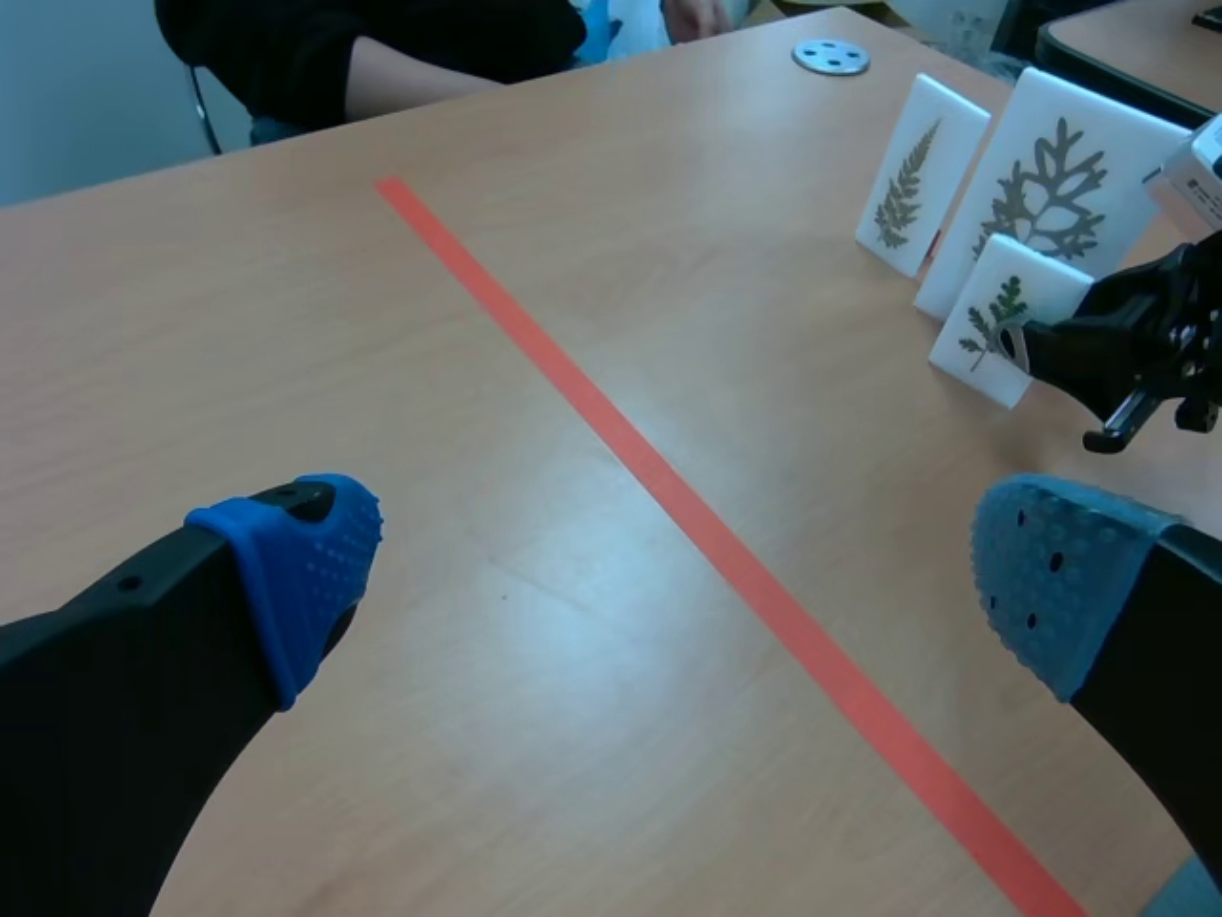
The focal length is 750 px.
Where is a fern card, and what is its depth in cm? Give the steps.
Pixel: (915, 176)
Edge pixels: (884, 260), (954, 93)
Size in pixels = √((954 - 884)² + (260 - 93)²) = 181 px
True size ≈ 11.1 cm
Depth = focal length × true size / size in pixels = 750 × 11.1 / 181 = 46.0 cm
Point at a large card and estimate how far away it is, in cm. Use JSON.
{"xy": [1049, 182], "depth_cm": 39.9}
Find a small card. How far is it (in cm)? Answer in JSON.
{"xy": [991, 316], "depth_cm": 41.3}
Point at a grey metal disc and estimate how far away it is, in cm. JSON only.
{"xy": [831, 54], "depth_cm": 74.1}
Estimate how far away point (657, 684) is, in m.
0.317
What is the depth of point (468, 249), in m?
0.502
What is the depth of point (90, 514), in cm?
35.3
